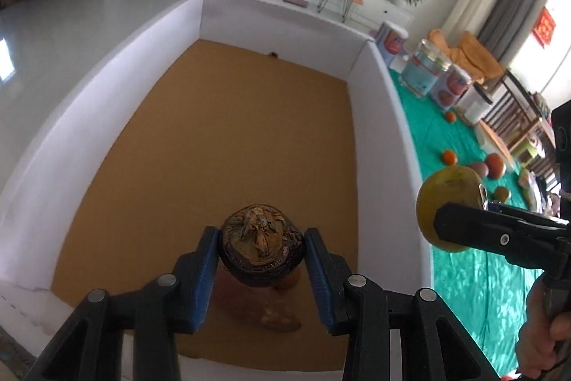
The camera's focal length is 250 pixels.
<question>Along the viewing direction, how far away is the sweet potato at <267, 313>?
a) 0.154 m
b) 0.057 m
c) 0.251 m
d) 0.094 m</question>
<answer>a</answer>
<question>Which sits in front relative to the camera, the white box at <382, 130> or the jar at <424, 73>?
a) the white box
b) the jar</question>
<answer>a</answer>
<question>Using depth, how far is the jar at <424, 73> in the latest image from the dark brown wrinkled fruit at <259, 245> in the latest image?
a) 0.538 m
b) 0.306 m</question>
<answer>a</answer>
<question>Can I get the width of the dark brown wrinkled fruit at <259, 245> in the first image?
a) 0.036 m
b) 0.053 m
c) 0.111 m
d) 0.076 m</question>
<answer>a</answer>
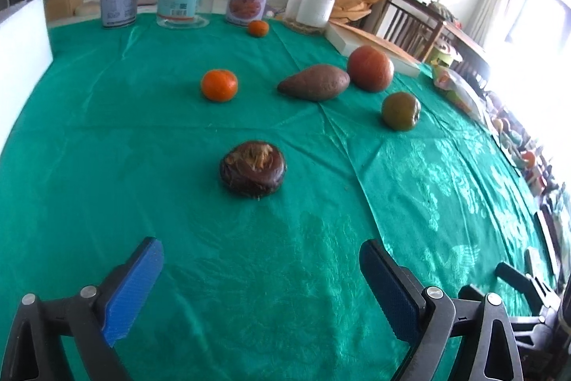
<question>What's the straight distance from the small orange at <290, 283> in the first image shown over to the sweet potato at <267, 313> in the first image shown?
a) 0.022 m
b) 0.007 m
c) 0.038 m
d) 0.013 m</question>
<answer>c</answer>
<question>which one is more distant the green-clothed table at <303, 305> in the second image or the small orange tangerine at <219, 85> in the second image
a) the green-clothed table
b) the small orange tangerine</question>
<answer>b</answer>
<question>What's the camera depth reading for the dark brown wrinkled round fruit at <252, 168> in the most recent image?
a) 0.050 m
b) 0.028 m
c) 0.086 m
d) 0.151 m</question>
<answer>d</answer>
